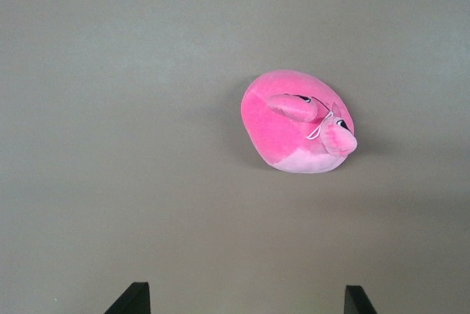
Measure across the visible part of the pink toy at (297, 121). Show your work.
True span: about 16.3 cm
Edges: (272, 71), (322, 171)
Span in the image = sqrt((322 - 272)^2 + (171 - 71)^2) = 112 px
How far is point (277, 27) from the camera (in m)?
0.525
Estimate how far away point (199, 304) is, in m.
0.677
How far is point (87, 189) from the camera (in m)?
0.628
